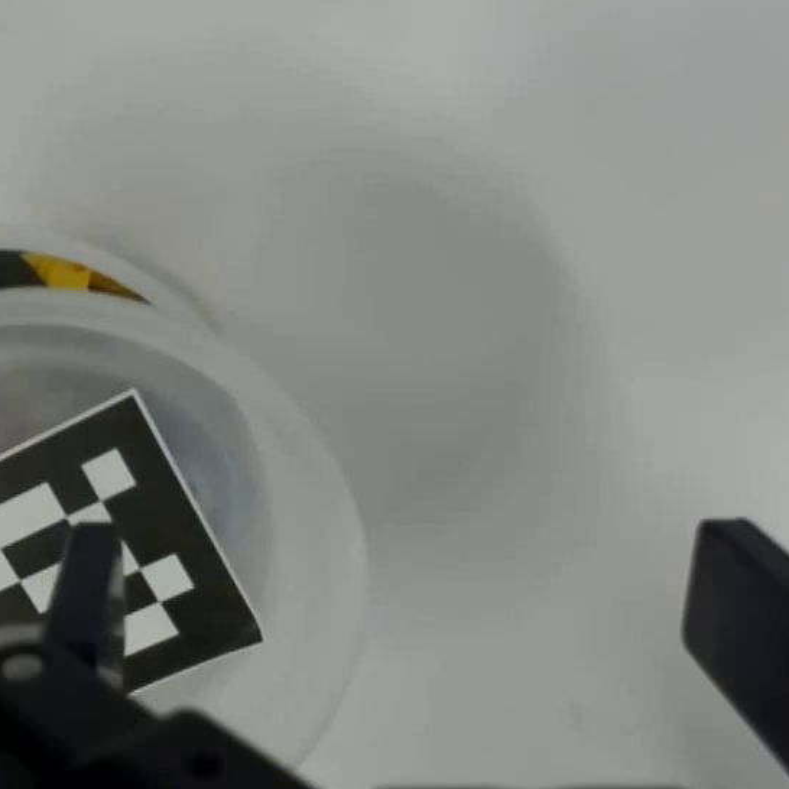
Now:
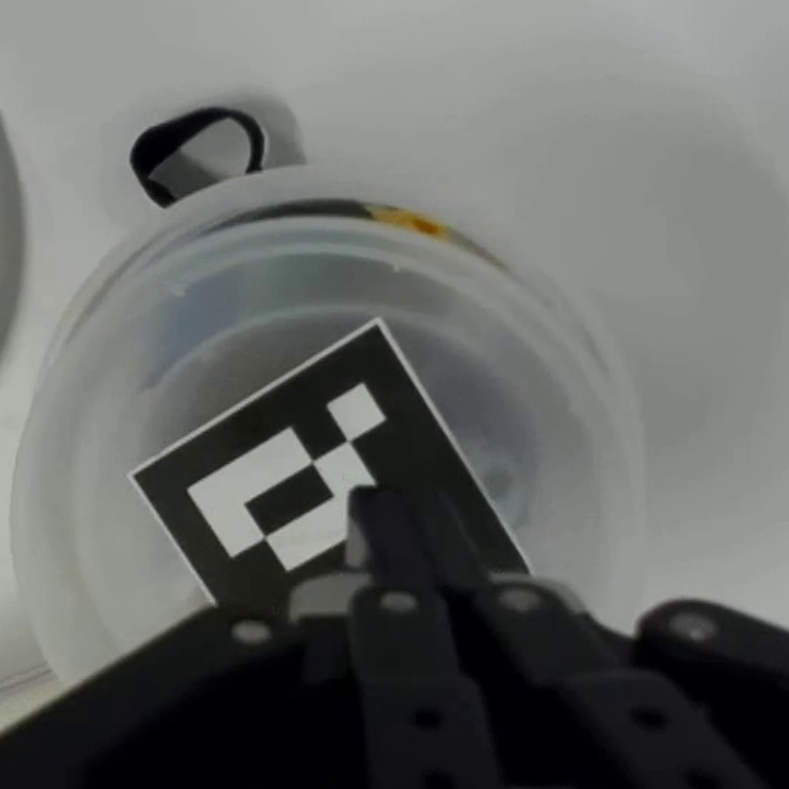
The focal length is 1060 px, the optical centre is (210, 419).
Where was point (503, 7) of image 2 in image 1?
[61, 165]
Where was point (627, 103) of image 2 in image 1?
[176, 250]
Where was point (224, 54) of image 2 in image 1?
out of view
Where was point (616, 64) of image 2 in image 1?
[162, 217]
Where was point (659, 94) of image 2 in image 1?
[201, 244]
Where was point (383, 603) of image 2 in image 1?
on the gripper
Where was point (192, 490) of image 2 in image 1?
moved
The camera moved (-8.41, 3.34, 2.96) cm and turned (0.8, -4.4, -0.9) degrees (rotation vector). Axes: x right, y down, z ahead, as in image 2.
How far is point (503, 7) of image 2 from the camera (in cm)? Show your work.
In image 1: (61, 165)
Lens distortion: small
Without the rotation = (61, 165) rotated by (-0.8, 4.4, 0.9) degrees = (147, 181)
Disparity in x = 147 - 503 = -356 px
Pixels from centre = 147 - 210 = -63 px
Depth = (focal length · move right - pixels from centre · move ahead) / disparity = (1060 · (-8.41) - (-63) · 2.96) / (-356) = (-8914.6 - (-186.48)) / (-356) = -8728.12 / (-356) = 24.5 cm
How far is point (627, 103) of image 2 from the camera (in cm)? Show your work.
In image 1: (176, 250)
Lens distortion: small
Without the rotation = (176, 250) rotated by (-0.8, 4.4, 0.9) degrees = (260, 265)
Disparity in x = 260 - 627 = -367 px
Pixels from centre = 260 - 210 = 50 px
Depth = (focal length · move right - pixels from centre · move ahead) / disparity = (1060 · (-8.41) - 50 · 2.96) / (-367) = (-8914.6 - 148) / (-367) = -9062.6 / (-367) = 24.7 cm
